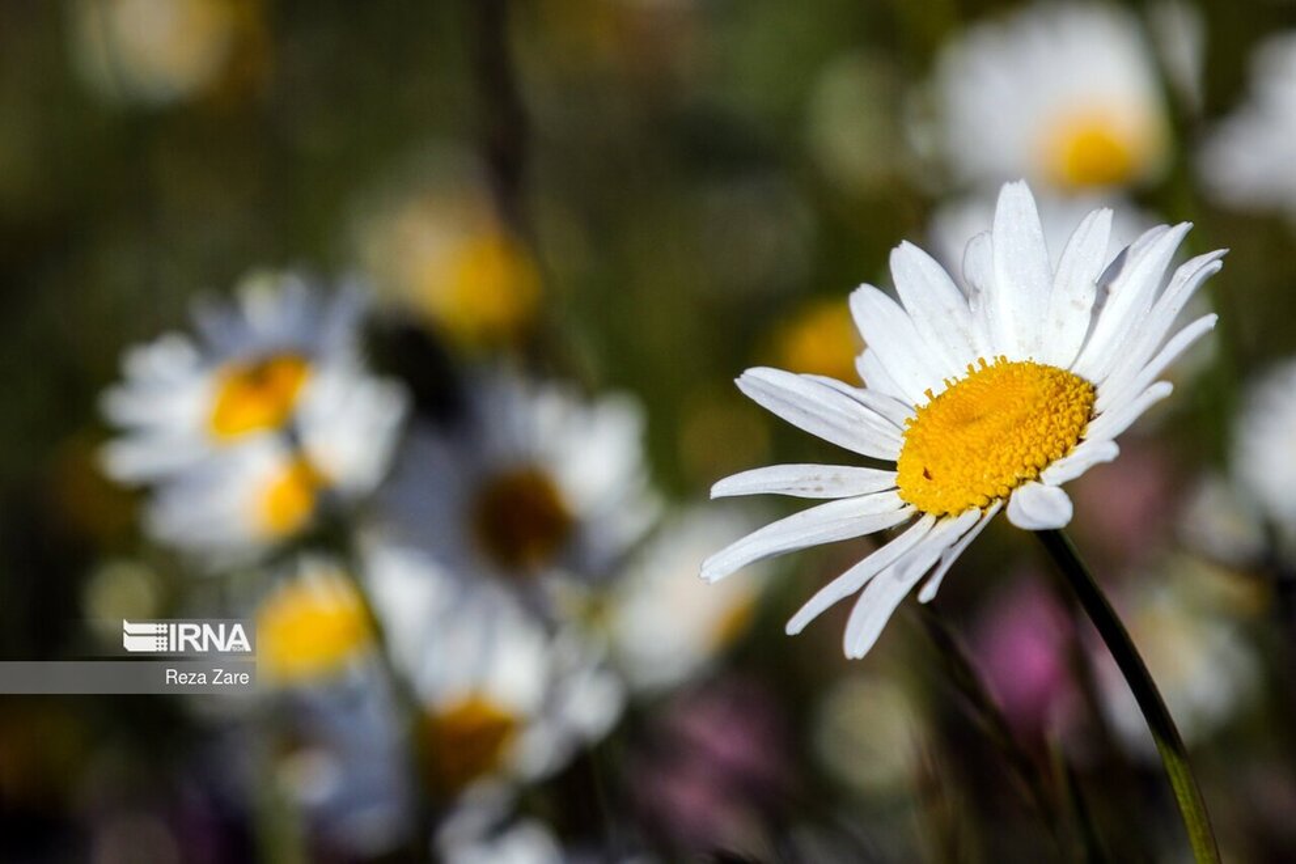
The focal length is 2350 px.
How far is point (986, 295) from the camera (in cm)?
17.6
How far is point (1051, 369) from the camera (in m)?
0.170
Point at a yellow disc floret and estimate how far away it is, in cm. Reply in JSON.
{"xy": [990, 433], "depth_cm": 16.6}
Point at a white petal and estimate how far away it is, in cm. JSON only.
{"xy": [809, 532], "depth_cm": 16.2}
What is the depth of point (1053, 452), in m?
0.162
